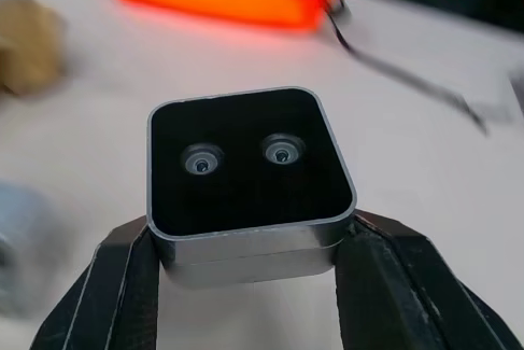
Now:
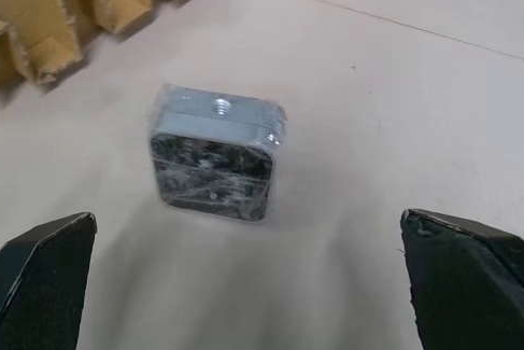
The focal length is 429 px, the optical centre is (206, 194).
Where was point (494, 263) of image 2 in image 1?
on the gripper
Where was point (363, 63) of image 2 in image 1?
hidden
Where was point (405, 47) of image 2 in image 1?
hidden
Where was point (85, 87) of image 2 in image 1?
out of view
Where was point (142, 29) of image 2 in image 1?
out of view
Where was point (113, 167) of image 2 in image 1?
out of view
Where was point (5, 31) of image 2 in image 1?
out of view
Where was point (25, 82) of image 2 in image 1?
out of view
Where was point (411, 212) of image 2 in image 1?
on the gripper
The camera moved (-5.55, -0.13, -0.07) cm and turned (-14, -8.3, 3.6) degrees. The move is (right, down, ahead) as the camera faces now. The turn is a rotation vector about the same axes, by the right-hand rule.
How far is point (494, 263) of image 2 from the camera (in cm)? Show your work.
Match in image 1: it moves with the camera, so can't triangulate
Estimated depth ≈ 6.8 cm
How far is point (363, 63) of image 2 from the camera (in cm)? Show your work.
Match in image 1: hidden, so can't triangulate
Estimated depth ≈ 20.4 cm
